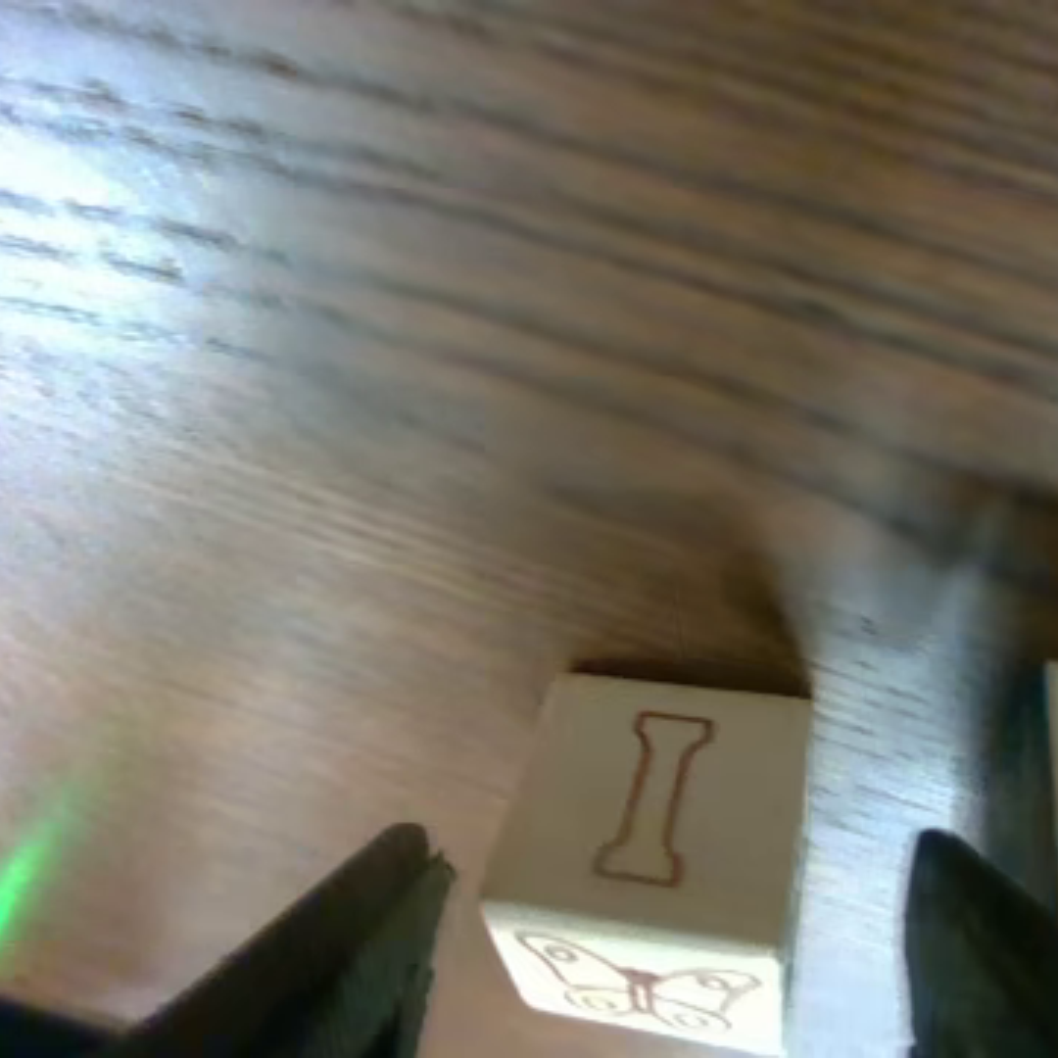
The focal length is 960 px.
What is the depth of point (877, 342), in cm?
7.6
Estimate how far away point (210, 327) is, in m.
0.090
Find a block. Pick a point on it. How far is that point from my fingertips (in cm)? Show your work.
Where the fingertips would meet: pixel (662, 875), depth: about 9.5 cm
Block: pixel (645, 862), depth: about 9.4 cm
Ahead = object depth - fingertip depth = 9.4 - 9.5 = -0.1 cm
Right of the fingertips: about -0.2 cm
Down from the fingertips: about -0.2 cm
Total distance = sqrt(ahead^2 + right^2 + down^2) = sqrt((-0.1)^2 + (-0.2)^2 + (-0.2)^2) = 0.3 cm
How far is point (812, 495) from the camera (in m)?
0.088
